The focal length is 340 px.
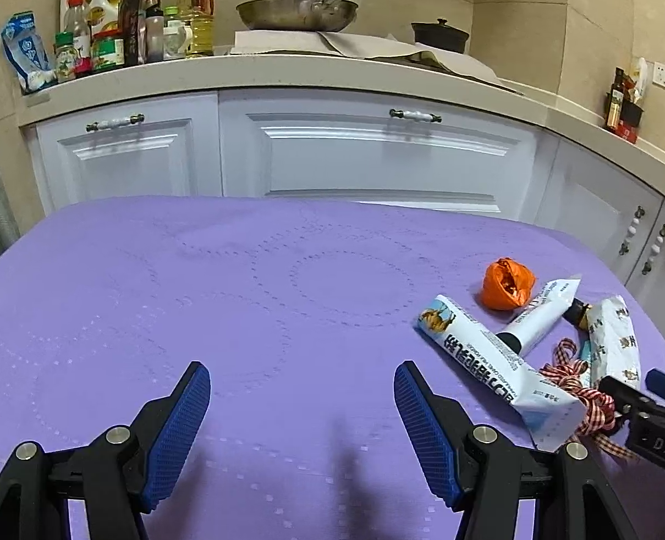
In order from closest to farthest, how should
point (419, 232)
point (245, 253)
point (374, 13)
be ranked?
point (245, 253), point (419, 232), point (374, 13)

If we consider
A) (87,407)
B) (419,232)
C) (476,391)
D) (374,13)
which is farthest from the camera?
(374,13)

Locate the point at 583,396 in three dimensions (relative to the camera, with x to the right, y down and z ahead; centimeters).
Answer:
(15.4, 7.4, 15.3)

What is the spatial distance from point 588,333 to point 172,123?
69.3cm

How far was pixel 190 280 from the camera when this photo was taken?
25.9 cm

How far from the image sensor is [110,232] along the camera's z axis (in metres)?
0.31

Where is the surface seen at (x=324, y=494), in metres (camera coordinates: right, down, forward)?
(-0.002, 0.108, 0.138)

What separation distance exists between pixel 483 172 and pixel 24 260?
36.40 inches

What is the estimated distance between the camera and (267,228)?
0.34 m

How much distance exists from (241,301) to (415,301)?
135 mm

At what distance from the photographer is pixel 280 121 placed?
607 millimetres

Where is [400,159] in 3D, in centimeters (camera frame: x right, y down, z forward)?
(15.0, -24.1, 70.7)

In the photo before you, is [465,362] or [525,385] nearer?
[525,385]

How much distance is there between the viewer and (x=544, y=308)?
0.23 m

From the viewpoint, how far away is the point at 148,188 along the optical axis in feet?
1.94

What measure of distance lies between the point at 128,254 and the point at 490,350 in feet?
1.03

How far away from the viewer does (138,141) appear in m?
0.54

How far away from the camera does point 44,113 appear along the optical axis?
42.2 cm

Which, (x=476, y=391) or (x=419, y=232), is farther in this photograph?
(x=419, y=232)

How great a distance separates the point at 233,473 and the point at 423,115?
0.70 m

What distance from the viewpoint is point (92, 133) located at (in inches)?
19.58

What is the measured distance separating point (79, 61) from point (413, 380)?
0.77 m

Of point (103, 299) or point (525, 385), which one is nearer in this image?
point (525, 385)
